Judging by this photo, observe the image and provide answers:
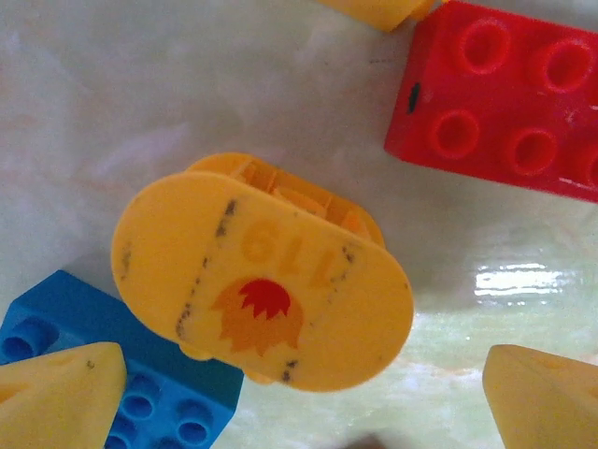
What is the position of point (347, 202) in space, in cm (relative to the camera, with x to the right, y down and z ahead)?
(1.3, -0.6, 9.8)

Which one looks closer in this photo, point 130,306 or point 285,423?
point 130,306

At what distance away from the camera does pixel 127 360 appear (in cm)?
9.5

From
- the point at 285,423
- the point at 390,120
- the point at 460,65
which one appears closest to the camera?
the point at 460,65

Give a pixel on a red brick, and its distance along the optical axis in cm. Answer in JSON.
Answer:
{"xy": [509, 103], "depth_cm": 7.3}

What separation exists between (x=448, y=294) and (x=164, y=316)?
0.259 feet

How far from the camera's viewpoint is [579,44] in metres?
0.07

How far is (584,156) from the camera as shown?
7.6 cm

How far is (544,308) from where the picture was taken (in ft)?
0.36

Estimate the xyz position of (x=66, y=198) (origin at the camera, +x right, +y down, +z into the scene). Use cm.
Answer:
(-6.5, -0.7, 10.2)

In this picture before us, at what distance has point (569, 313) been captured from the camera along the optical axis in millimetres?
109

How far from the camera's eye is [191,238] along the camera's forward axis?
2.79 inches

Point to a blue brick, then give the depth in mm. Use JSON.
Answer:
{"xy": [177, 386], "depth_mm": 98}

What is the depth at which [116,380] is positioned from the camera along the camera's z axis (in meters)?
0.09

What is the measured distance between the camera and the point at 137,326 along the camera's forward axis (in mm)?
103

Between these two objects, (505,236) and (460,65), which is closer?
(460,65)

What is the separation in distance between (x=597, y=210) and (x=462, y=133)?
56 mm

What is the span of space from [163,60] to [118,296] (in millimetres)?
69

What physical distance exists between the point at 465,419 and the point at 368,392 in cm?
3.5
